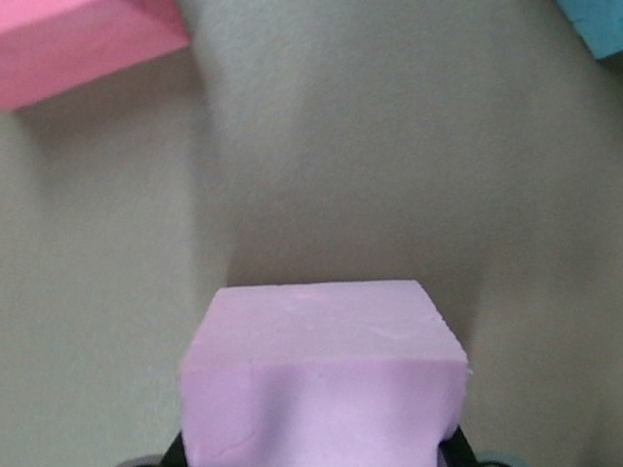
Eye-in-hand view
What's the as-the-crow-flies distance from point (x=360, y=460) to point (x=622, y=297) in centimeters? A rough figure will do. Use a full sentence.
Between point (x=360, y=460) and point (x=622, y=297), the distance is 11 centimetres.
Seen from the camera, which is farther off, point (x=622, y=297) or the held pink cube seen at (x=316, y=413)? Use a full sentence.
Of point (x=622, y=297) and the held pink cube seen at (x=316, y=413), the one sitting further away is point (x=622, y=297).
Work out how far point (x=135, y=440) is from the camera's viewpoint. I need it in centimeters. A rough figure will do. Use a full sentence.
From the viewpoint of this photo, point (x=135, y=440) is 19 centimetres away.
By how much does the camera's distance to point (x=229, y=67) exceed its distance to point (x=122, y=17) in centimeters? A rough figure will do. Use a full sentence.
The front-to-back separation from point (x=122, y=17) back to point (x=229, y=67) is 4 centimetres.
